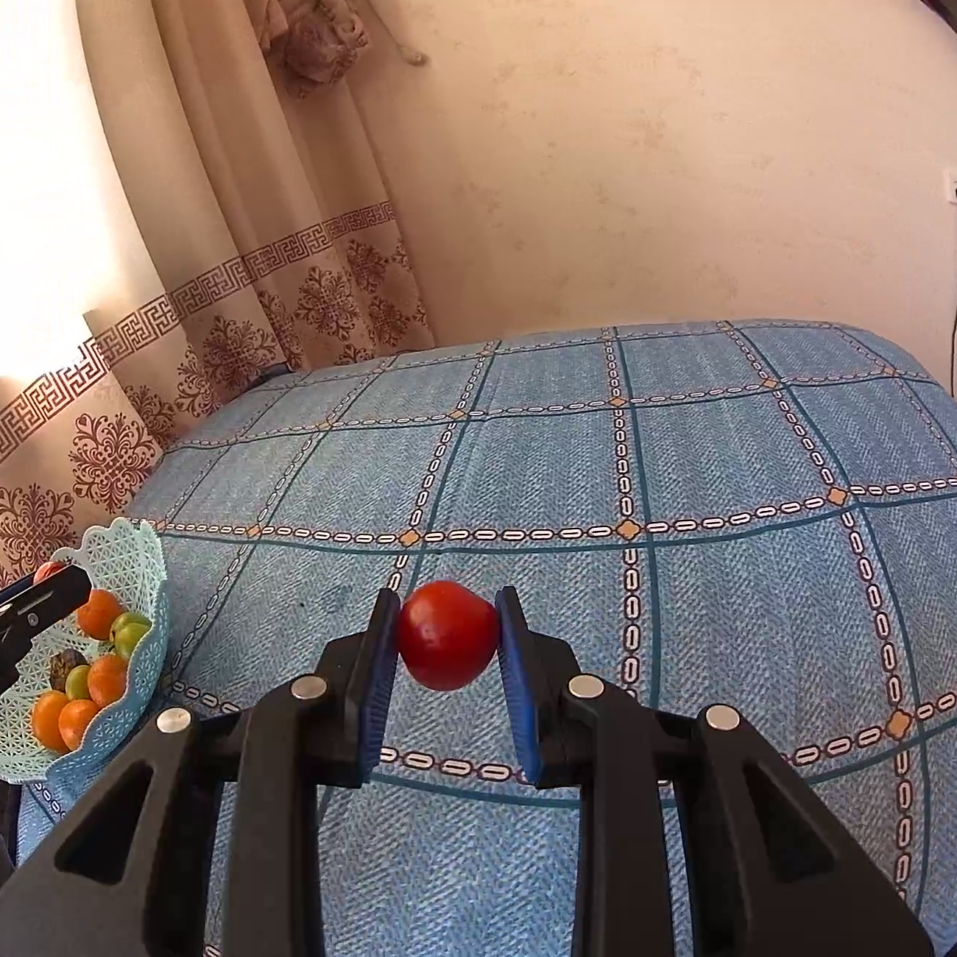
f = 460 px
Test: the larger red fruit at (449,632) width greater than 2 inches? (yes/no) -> No
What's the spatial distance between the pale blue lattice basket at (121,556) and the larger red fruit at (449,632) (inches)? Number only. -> 12.0
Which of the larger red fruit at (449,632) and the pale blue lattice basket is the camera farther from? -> pale blue lattice basket
